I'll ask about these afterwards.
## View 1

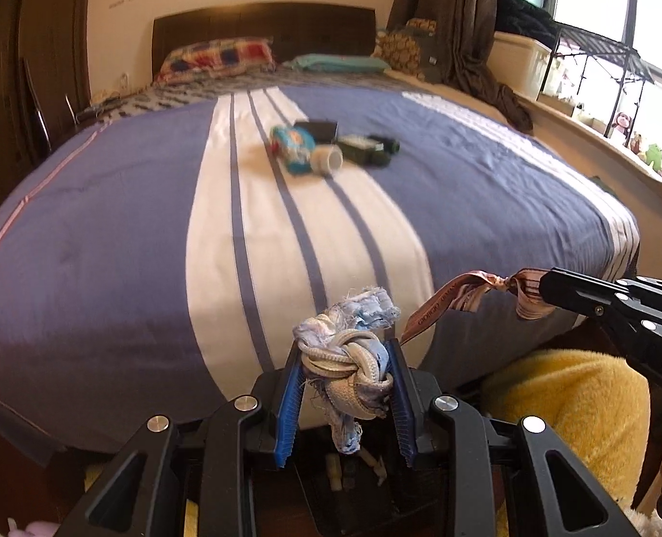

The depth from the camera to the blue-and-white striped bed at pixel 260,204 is 284 millimeters.
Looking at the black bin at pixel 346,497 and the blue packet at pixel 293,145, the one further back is the black bin.
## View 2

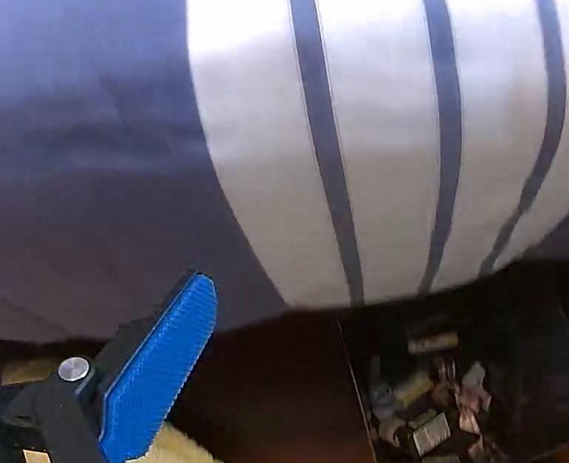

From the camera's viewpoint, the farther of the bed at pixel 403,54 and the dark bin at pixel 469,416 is the dark bin.
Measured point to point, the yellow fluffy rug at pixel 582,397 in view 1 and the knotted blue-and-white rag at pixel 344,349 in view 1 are 441 millimeters apart.
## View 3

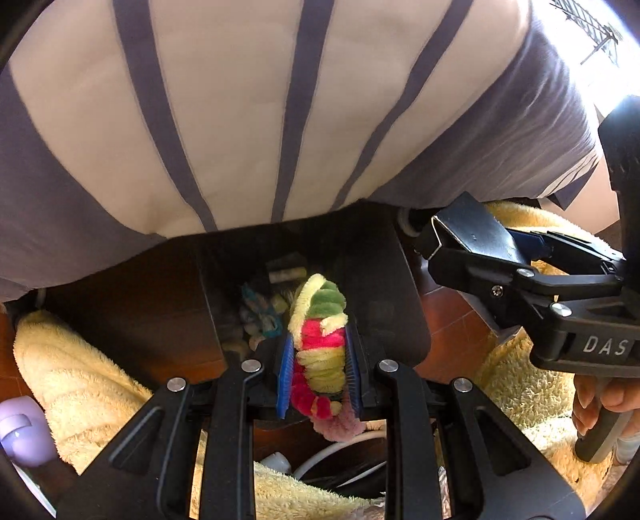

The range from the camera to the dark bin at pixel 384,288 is 233 millimeters.
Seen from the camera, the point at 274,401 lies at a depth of 65 millimeters.
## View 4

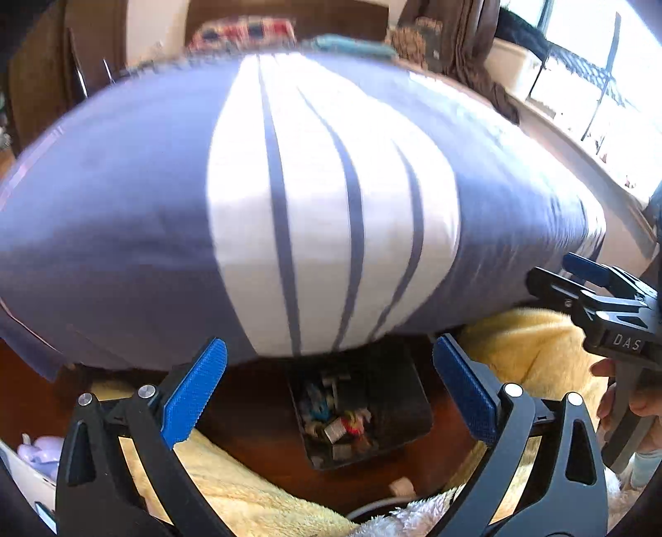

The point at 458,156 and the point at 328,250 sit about 167 millimeters from each other.
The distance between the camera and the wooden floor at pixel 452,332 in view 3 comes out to 526 millimeters.
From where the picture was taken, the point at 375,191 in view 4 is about 174 millimeters away.
